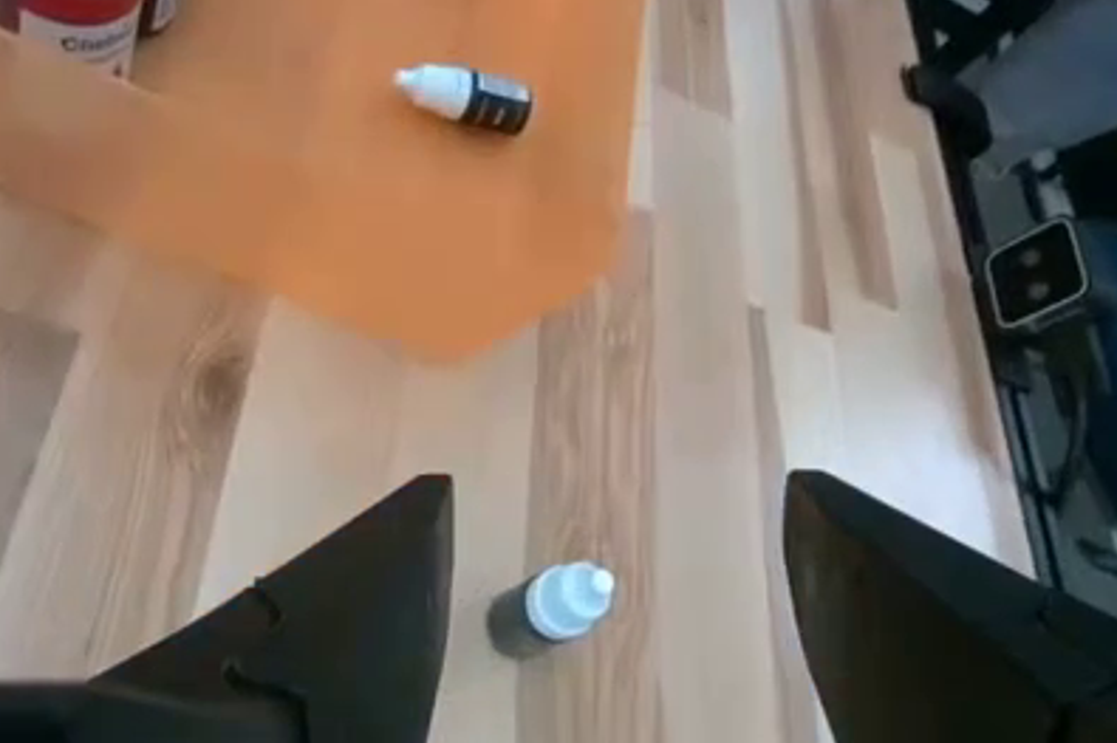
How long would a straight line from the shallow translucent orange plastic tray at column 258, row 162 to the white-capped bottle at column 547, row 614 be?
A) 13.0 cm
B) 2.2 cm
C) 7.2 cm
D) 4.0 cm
A
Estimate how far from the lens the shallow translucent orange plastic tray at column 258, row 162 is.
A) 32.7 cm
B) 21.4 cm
B
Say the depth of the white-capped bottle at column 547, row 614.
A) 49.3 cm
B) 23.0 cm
B
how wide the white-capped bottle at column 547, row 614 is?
1.7 cm
